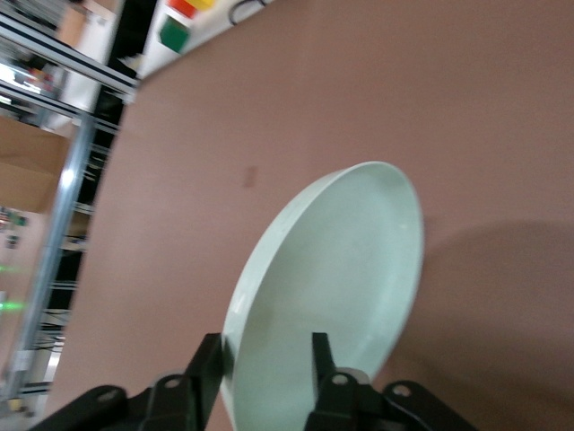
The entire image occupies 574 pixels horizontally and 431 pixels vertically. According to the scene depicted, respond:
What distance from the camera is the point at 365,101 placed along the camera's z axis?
13.73 inches

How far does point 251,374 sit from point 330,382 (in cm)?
7.9

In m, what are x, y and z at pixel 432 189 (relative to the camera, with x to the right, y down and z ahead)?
(0.115, -0.024, 0.279)

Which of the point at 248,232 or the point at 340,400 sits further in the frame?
the point at 248,232

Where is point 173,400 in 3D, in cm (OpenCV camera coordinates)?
(-3.5, 5.5, 10.5)

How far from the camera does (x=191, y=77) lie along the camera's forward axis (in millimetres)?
676

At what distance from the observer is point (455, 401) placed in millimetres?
231

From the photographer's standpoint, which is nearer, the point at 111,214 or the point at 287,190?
the point at 287,190

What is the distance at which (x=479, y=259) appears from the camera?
0.241 m

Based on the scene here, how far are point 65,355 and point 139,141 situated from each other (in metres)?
0.587

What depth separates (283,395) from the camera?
7.84 inches

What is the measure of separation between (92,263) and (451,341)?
89.2cm

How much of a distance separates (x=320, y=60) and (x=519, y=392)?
0.371 metres

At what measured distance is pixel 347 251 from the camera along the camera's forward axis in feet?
0.716

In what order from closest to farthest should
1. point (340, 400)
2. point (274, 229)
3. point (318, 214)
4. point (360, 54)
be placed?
point (340, 400)
point (274, 229)
point (318, 214)
point (360, 54)

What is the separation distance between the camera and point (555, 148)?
22.4cm

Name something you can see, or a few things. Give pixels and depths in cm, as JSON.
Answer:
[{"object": "green plate", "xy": [341, 270], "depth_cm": 22.0}]

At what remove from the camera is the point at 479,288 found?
236 mm
